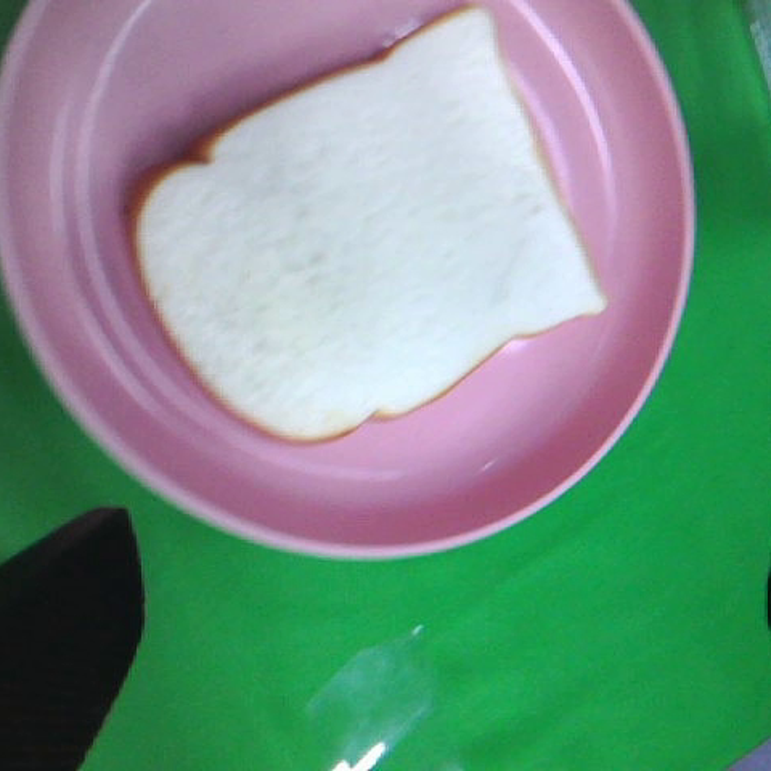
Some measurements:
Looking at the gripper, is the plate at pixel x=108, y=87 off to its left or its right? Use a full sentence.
From the hand's current position, the plate at pixel x=108, y=87 is to the left.
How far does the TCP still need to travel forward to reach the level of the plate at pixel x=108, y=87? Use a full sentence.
Ignoring sideways offset, the plate at pixel x=108, y=87 is ahead of the fingertips along the approach axis by 12.3 centimetres.
